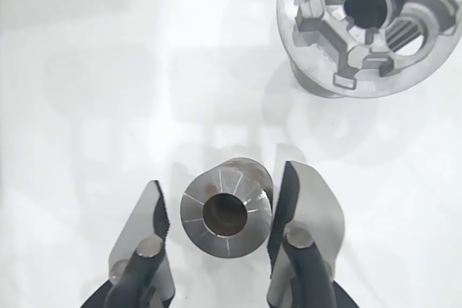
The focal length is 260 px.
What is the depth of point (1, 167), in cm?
18.9
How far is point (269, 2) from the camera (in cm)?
13.2
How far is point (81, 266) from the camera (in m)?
0.19
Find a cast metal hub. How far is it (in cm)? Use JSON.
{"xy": [372, 2], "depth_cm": 7.7}
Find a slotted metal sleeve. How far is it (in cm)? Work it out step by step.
Location: (195, 218)
Opposite edges: (180, 208), (271, 208)
Apparent span = 271 − 180 = 91 px
Physical span ≈ 3.7 cm
Depth = focal length × physical span ÷ apparent span = 260 × 3.7 ÷ 91 = 10.6 cm
